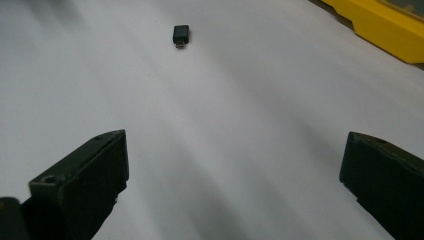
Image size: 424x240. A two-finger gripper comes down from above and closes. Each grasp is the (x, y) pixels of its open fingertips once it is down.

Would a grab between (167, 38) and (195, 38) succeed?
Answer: Yes

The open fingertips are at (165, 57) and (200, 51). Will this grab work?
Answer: No

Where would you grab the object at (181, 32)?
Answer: [[163, 39], [200, 37]]

